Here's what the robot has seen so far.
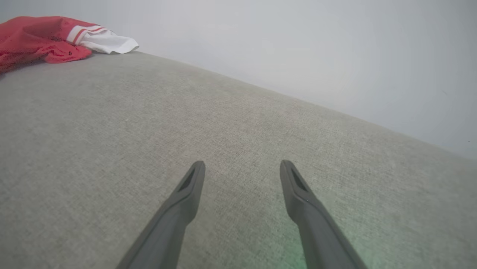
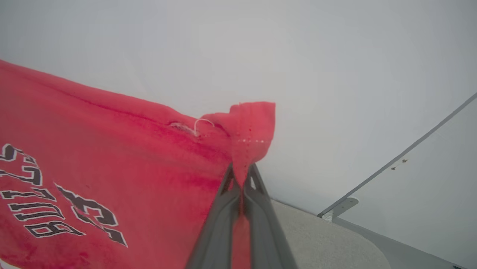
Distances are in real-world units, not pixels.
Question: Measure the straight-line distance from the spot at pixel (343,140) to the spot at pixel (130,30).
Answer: 52.1 cm.

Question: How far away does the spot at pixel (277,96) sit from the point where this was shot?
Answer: 39.2 cm.

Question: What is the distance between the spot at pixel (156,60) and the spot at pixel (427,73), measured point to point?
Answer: 50.6 cm.

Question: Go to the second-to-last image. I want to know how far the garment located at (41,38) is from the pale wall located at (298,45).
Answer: 44.0 cm.

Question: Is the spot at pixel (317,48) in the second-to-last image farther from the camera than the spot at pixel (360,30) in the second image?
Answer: Yes.

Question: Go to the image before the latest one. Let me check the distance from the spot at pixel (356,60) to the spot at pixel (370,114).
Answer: 11.0 cm.

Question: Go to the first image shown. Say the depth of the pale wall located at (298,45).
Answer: 35.4 cm.

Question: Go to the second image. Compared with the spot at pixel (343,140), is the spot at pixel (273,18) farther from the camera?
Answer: No.

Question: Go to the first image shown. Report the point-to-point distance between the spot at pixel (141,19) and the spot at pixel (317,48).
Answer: 49.7 cm.

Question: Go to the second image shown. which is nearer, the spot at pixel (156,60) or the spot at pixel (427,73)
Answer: The spot at pixel (427,73).

